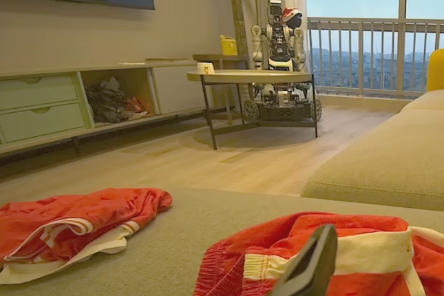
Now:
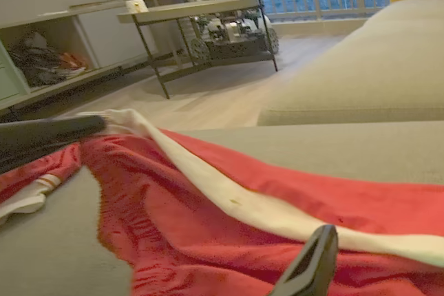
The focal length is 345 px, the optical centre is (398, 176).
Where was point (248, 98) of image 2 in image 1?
[287, 159]
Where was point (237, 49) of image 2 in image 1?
[284, 113]
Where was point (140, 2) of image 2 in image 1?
[209, 65]
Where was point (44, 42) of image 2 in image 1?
[117, 85]
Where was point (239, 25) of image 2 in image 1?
[289, 93]
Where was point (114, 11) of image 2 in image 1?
[184, 69]
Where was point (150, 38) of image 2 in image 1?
[210, 94]
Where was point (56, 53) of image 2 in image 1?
[125, 96]
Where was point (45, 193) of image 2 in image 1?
[126, 237]
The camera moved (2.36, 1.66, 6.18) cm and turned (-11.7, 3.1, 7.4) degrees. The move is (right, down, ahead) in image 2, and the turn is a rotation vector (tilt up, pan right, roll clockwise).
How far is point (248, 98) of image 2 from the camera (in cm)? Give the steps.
Same point in image 1: (287, 159)
Lens distortion: small
Without the rotation = (287, 159) rotated by (11.7, -3.1, -7.4) degrees = (257, 102)
Disparity in x = 257 − 248 = 9 px, too small to triangulate
Depth ≈ 188.7 cm
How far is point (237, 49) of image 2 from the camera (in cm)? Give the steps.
Same point in image 1: (284, 113)
Lens distortion: small
Without the rotation = (284, 113) rotated by (11.7, -3.1, -7.4) degrees = (243, 52)
Disparity in x = 243 − 237 = 6 px, too small to triangulate
Depth ≈ 267.9 cm
